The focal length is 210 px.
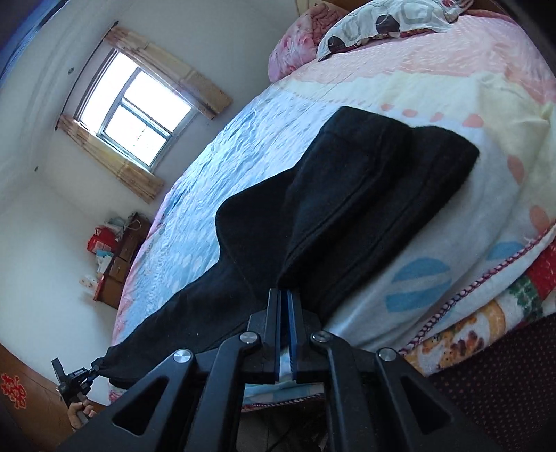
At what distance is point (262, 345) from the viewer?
7.4cm

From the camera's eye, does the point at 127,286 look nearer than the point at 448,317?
No

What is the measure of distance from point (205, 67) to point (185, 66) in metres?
0.22

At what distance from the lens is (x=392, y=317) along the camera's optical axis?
0.08m

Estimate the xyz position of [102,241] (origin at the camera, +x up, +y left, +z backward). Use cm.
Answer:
(-2.7, 221.4, -201.5)

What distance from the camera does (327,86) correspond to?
0.40 meters

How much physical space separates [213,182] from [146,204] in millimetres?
2446

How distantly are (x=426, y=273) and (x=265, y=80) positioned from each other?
2.45 metres

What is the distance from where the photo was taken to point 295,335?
0.08 metres

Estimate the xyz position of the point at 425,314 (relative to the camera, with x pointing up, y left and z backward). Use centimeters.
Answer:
(-3.3, -6.4, -7.4)

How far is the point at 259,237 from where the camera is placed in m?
0.18

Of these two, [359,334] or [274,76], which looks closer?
[359,334]

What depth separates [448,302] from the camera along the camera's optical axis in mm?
68

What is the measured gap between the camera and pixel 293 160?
0.825 feet

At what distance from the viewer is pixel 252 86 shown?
1844mm

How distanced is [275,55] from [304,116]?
102.2cm

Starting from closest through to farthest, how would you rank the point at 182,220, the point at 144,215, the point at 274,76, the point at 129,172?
the point at 182,220
the point at 274,76
the point at 129,172
the point at 144,215
